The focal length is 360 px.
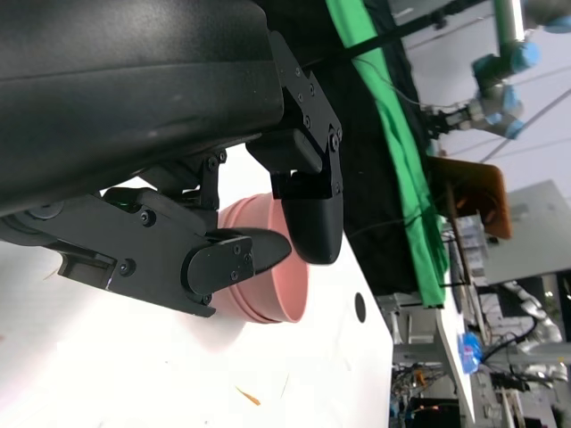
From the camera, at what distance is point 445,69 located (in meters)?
1.990

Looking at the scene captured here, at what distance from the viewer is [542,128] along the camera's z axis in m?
1.985

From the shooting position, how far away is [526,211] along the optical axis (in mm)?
1524

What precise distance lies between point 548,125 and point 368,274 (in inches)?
64.30

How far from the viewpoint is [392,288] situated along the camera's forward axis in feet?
3.668

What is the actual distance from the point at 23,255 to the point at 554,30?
76.46 inches

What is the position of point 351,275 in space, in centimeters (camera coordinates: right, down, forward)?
(12.2, 12.2, 70.5)

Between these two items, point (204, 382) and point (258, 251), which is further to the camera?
point (204, 382)

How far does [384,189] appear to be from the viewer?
37.26 inches

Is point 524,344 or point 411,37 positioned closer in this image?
point 411,37

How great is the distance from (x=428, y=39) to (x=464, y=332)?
1.541 m

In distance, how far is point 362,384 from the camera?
2.059 ft

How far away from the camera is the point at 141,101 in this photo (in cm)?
6.1

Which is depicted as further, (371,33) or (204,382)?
(371,33)

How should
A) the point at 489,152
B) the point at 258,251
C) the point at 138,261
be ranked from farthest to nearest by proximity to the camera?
the point at 489,152, the point at 258,251, the point at 138,261

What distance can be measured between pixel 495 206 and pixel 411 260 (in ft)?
1.001

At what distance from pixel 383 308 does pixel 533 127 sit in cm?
156.7

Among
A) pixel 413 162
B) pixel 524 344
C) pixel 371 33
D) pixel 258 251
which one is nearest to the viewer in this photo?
pixel 258 251

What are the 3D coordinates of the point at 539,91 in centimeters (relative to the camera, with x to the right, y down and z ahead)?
(144.9, -71.5, 203.9)

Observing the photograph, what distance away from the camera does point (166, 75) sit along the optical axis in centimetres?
6.4

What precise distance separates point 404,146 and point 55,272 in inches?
36.30

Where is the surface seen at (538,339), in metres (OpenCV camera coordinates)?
(1.785, 0.905, 2.521)

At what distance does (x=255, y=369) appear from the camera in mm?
377
